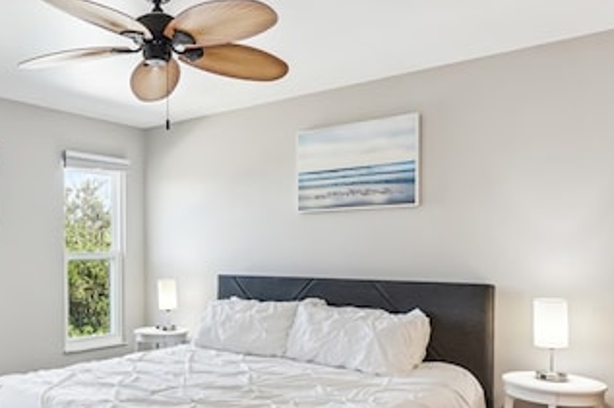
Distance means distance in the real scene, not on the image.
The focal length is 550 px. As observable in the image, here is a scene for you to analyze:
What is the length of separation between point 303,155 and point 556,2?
196cm

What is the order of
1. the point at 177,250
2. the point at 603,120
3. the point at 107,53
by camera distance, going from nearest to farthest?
1. the point at 107,53
2. the point at 603,120
3. the point at 177,250

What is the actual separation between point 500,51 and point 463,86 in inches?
11.2

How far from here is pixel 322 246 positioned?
14.6 ft

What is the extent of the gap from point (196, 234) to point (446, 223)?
229 cm

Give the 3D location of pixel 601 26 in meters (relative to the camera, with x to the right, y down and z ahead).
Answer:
(1.60, -0.97, 3.56)

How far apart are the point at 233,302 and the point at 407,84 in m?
2.03

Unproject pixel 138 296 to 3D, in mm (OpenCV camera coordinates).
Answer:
(-1734, 953, 5356)

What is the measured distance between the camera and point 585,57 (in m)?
3.66

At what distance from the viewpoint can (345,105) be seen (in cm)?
444

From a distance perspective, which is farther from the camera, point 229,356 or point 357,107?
point 357,107

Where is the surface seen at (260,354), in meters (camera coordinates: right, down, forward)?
(-0.33, 1.05, 3.73)

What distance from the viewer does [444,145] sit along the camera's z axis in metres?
4.04

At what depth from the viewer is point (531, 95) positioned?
12.5 feet

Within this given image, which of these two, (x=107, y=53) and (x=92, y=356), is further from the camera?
(x=92, y=356)

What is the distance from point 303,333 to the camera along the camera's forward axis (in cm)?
370

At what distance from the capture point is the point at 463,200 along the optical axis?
3.94m

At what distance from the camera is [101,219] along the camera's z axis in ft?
16.9

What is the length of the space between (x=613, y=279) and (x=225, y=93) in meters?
2.92

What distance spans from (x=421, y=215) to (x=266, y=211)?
4.33ft

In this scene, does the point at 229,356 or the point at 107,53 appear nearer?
the point at 107,53

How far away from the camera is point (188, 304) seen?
512 cm

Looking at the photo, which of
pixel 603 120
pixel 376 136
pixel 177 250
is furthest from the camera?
pixel 177 250
